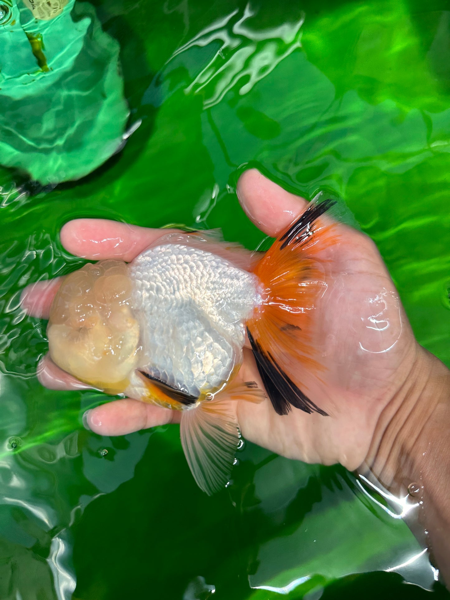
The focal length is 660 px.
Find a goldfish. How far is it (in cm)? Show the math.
Pixel: (198, 329)
Opposite edges: (57, 363), (321, 293)
Size in the image = √((321 - 57)² + (363 - 293)²) = 273 px
True size ≈ 12.5 cm
Distance from the camera = focal length · true size / size in the image = 660 · 12.5 / 273 = 30.2 cm
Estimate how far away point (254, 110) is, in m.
0.391
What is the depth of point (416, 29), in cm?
39.3
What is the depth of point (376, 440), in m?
0.321
